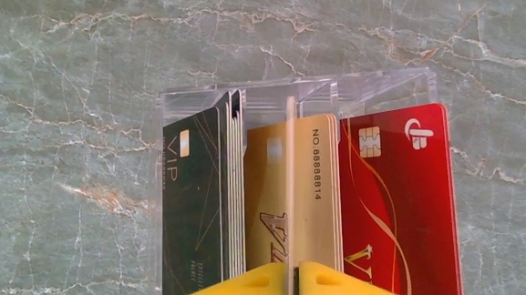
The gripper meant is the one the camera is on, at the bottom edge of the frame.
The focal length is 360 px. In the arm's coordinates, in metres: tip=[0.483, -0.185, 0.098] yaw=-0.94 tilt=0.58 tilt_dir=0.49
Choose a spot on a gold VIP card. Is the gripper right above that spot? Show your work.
Gold VIP card: at (316, 220)
Where the gripper would land: (283, 255)
Offset right in the image ≈ 0.011 m
Offset up in the image ≈ 0.013 m
Image right, in the arm's axes = (cos(yaw), sin(yaw)) = (cos(-0.94), sin(-0.94)) = (0.590, -0.808)
Image up, in the arm's axes = (-sin(yaw), cos(yaw)) = (0.808, 0.590)
Move = offset right × image right + offset up × image up = 0.011 × (0.590, -0.808) + 0.013 × (0.808, 0.590) = (0.017, -0.001) m
Target = tip + move = (0.483, -0.185) + (0.017, -0.001) = (0.500, -0.186) m
Distance to move = √(0.017² + (-0.001)²) = 0.017 m
Lined up (within 0.02 m)? 0.017 < 0.02, so yes
